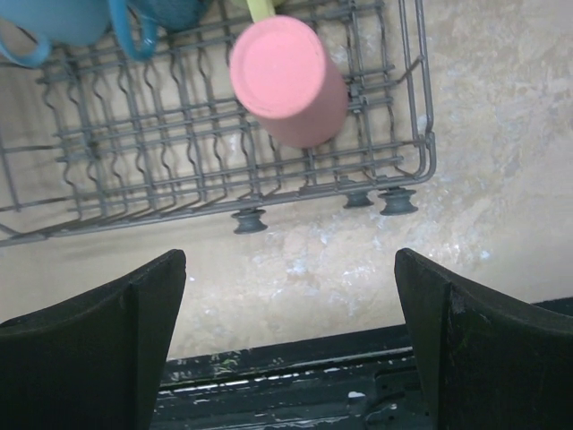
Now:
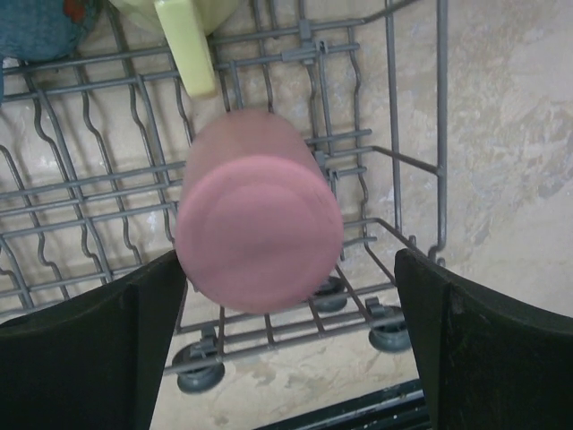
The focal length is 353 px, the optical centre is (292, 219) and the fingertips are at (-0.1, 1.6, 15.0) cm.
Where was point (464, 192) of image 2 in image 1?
[488, 124]
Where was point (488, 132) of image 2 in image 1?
[507, 69]
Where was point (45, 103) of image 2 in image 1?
[177, 57]
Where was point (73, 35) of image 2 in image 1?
[195, 8]
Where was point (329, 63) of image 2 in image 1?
[362, 20]
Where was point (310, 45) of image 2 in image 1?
[346, 6]
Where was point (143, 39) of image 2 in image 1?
[237, 14]
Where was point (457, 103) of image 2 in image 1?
[474, 45]
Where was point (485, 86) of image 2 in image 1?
[500, 29]
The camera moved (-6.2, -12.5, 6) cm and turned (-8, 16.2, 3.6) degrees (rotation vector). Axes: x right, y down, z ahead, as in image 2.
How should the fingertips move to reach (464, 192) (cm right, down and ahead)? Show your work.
Match in image 1: (488, 124)
Lens distortion: small
Without the rotation = (488, 124) rotated by (8, -16.2, -3.6) degrees = (371, 73)
Parallax in y = 73 − 192 = -119 px
Pixels from centre = 73 − 219 = -146 px
Depth = (focal length × move down − pixels from centre × move ahead) / parallax = (353 × (-12.5) − (-146) × 6) / (-119) = (-4412.5 − (-876)) / (-119) = -3536.5 / (-119) = 29.7 cm
Right of the camera = (x − centre x) × depth / focal length = (464 − 292) × 29.7 / 353 = 14.5 cm
Down from the camera = (y − centre y) × depth / focal length = (192 − 219) × 29.7 / 353 = -2.3 cm
Offset = (right, down, depth) − fingertips = (14.5, -2.3, 29.7) − (-0.1, 1.6, 15.0) = (14.6, -3.9, 14.7) cm
Would the fingertips close on that exact spot? no
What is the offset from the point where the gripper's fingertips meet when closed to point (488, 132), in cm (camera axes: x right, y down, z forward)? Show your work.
Match in image 1: (507, 69)
Lens distortion: small
Without the rotation = (507, 69) rotated by (8, -16.2, -3.6) degrees = (387, 19)
Parallax in y = 19 − 132 = -113 px
Pixels from centre = 19 − 219 = -200 px
Depth = (focal length × move down − pixels from centre × move ahead) / parallax = (353 × (-12.5) − (-200) × 6) / (-113) = (-4412.5 − (-1200)) / (-113) = -3212.5 / (-113) = 28.4 cm
Right of the camera ≈ 16.0 cm
Down from the camera ≈ -7.1 cm
Offset = (right, down, depth) − fingertips = (16.0, -7.1, 28.4) − (-0.1, 1.6, 15.0) = (16.1, -8.7, 13.4) cm
Would the fingertips close on that exact spot? no
